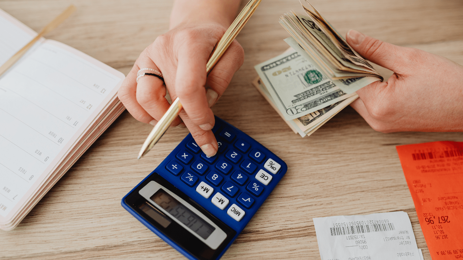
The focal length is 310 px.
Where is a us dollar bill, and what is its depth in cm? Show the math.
Position in the image: (299, 85)
Endpoints: (254, 67), (341, 100)
Span in the image = √((341 - 254)² + (100 - 67)²) = 93 px
Real span ≈ 9.3 cm
Distance from the camera = focal length × real span / span in the image = 310 × 9.3 / 93 = 31.0 cm
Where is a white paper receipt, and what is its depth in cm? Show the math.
Position in the image: (367, 237)
Endpoints: (317, 236), (414, 238)
Span in the image = √((414 - 317)² + (238 - 236)²) = 97 px
Real span ≈ 8.0 cm
Distance from the camera = focal length × real span / span in the image = 310 × 8.0 / 97 = 25.6 cm
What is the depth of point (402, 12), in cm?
38.0
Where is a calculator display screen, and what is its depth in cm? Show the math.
Position in the image: (182, 214)
Endpoints: (154, 193), (210, 234)
Span in the image = √((210 - 154)² + (234 - 193)²) = 69 px
Real span ≈ 5.6 cm
Distance from the camera = focal length × real span / span in the image = 310 × 5.6 / 69 = 25.2 cm
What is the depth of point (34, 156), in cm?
25.8
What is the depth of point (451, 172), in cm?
28.4
